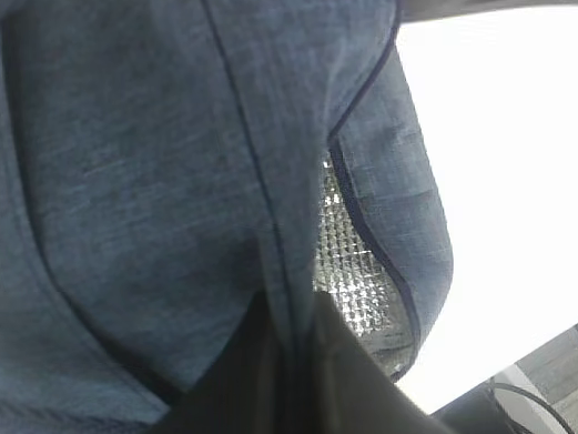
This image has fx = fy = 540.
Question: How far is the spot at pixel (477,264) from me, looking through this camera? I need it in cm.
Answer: 38.4

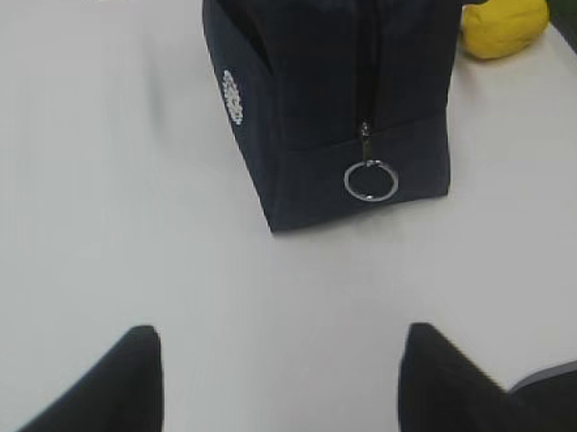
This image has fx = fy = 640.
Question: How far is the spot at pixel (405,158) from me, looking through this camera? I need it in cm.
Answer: 38.7

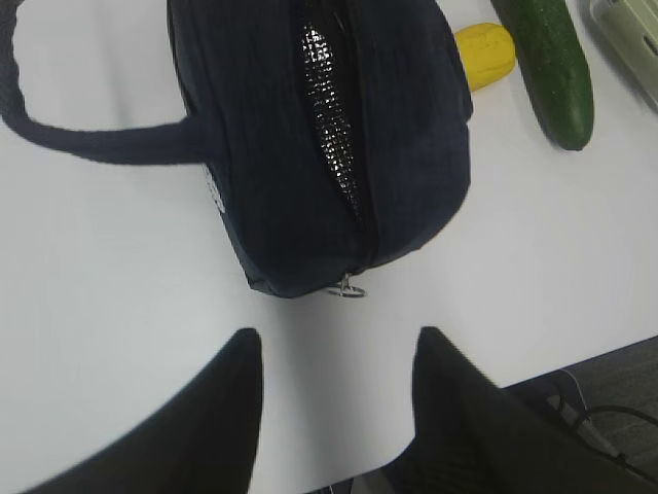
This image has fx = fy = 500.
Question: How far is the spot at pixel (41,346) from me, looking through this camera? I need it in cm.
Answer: 36.4

